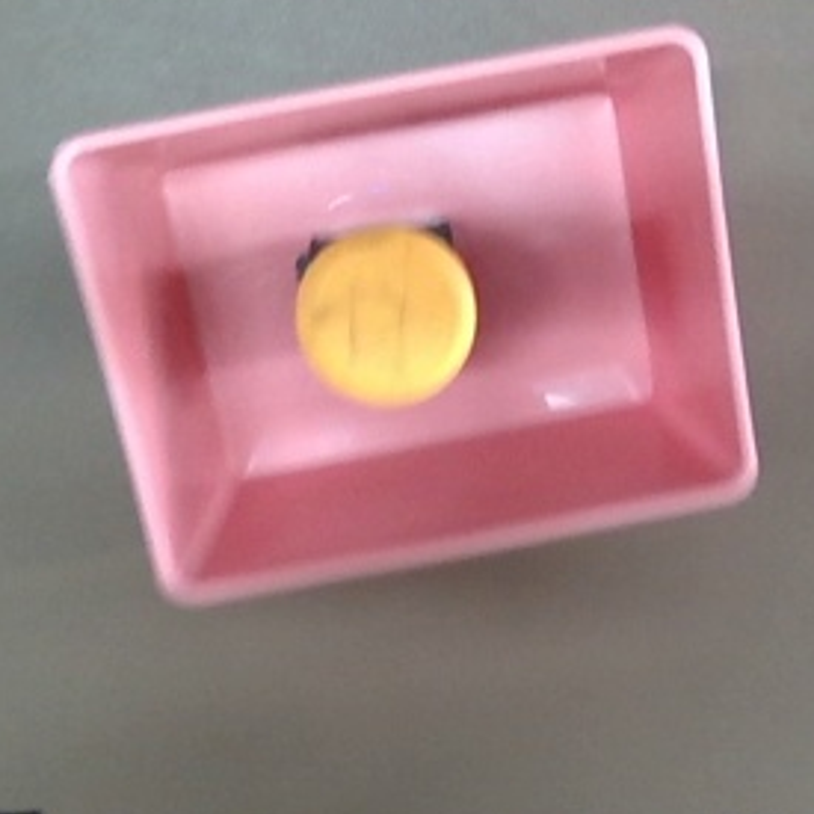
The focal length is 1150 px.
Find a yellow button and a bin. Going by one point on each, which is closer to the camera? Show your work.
Yellow button: pixel (389, 312), depth ≈ 24.7 cm
Bin: pixel (685, 253), depth ≈ 28.6 cm
Depths: 24.7 < 28.6
Answer: yellow button
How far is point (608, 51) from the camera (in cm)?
24.7
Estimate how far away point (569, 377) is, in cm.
33.3
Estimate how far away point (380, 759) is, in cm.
35.9
